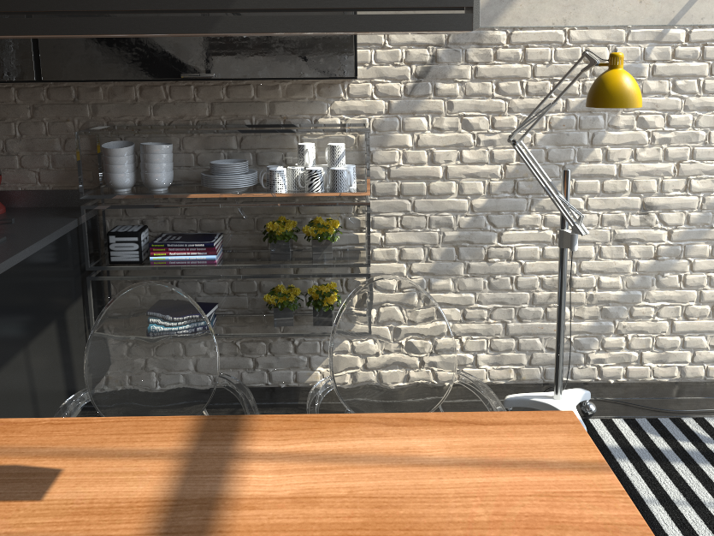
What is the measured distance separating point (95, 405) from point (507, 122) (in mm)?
2216

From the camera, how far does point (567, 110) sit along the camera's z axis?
347cm

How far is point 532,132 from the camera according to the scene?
3.50 m

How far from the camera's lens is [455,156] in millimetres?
3522

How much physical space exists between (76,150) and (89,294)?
64 centimetres

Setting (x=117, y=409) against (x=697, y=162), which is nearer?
(x=117, y=409)

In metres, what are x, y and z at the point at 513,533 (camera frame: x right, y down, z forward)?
(0.28, 0.48, 1.42)

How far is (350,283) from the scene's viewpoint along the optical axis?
3649 millimetres

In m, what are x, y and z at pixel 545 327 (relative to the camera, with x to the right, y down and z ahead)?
(0.92, 0.29, 3.75)

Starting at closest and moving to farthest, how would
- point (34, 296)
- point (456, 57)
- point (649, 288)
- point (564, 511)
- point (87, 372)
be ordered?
point (564, 511) < point (87, 372) < point (34, 296) < point (456, 57) < point (649, 288)

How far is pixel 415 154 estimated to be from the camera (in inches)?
138

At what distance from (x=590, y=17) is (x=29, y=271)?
8.53 feet

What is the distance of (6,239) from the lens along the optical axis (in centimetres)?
290

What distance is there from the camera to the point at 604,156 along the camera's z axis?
353cm

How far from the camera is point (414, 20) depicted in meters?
1.14

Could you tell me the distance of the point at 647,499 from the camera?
283 centimetres

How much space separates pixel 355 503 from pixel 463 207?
225 centimetres

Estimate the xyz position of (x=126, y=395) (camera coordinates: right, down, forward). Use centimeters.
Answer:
(-66, 36, 218)

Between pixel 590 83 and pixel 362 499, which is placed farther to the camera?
pixel 590 83

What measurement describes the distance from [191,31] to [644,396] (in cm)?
318

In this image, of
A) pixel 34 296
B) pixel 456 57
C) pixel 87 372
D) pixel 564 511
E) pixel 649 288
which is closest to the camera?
pixel 564 511

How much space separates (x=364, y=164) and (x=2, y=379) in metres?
1.75

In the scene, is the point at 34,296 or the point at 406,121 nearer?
the point at 34,296
